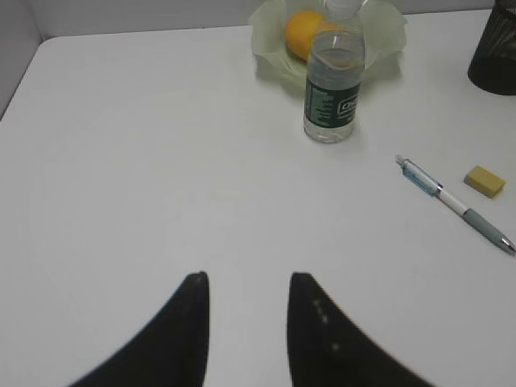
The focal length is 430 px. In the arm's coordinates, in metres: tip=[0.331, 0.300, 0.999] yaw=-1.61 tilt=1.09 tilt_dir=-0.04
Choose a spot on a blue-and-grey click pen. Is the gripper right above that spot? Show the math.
Blue-and-grey click pen: at (456, 205)
Spot straight below the gripper: below the image
Offset right in the image ≈ 0.210 m
Offset up in the image ≈ 0.215 m
Image right, in the arm's axes = (cos(yaw), sin(yaw)) = (cos(-1.61), sin(-1.61)) = (-0.039, -0.999)
Image up, in the arm's axes = (-sin(yaw), cos(yaw)) = (0.999, -0.039)
Move = offset right × image right + offset up × image up = 0.210 × (-0.039, -0.999) + 0.215 × (0.999, -0.039) = (0.207, -0.218) m
Target = tip + move = (0.331, 0.300) + (0.207, -0.218) = (0.538, 0.082) m
Length of the move = √(0.207² + (-0.218)²) = 0.301 m
Lined up (within 0.02 m)? 0.301 ≥ 0.02, so no
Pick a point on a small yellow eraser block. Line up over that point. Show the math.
Small yellow eraser block: at (485, 181)
Spot straight below the gripper: below the image
Offset right in the image ≈ 0.247 m
Offset up in the image ≈ 0.243 m
Image right, in the arm's axes = (cos(yaw), sin(yaw)) = (cos(-1.61), sin(-1.61)) = (-0.039, -0.999)
Image up, in the arm's axes = (-sin(yaw), cos(yaw)) = (0.999, -0.039)
Move = offset right × image right + offset up × image up = 0.247 × (-0.039, -0.999) + 0.243 × (0.999, -0.039) = (0.233, -0.256) m
Target = tip + move = (0.331, 0.300) + (0.233, -0.256) = (0.564, 0.044) m
Length of the move = √(0.233² + (-0.256)²) = 0.346 m
Lined up before moving (within 0.02 m)? 0.346 ≥ 0.02, so no
